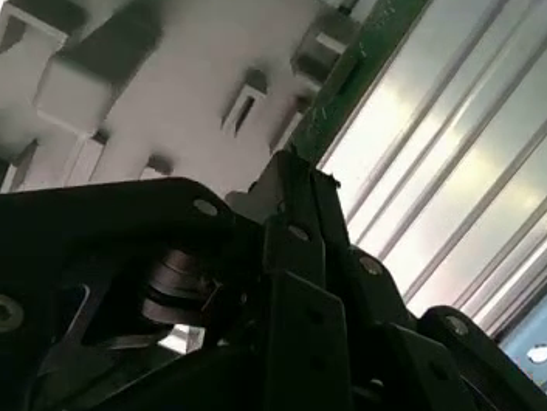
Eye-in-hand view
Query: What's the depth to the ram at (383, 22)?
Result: 7.0 inches.
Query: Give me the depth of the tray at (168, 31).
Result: About 15.0 inches from the camera.
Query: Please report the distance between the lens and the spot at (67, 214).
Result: 3.7 inches.
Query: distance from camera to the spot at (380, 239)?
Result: 18.0 inches.
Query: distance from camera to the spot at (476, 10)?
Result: The spot at (476, 10) sits about 15.0 inches away.
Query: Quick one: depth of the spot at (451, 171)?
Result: Around 17.0 inches.
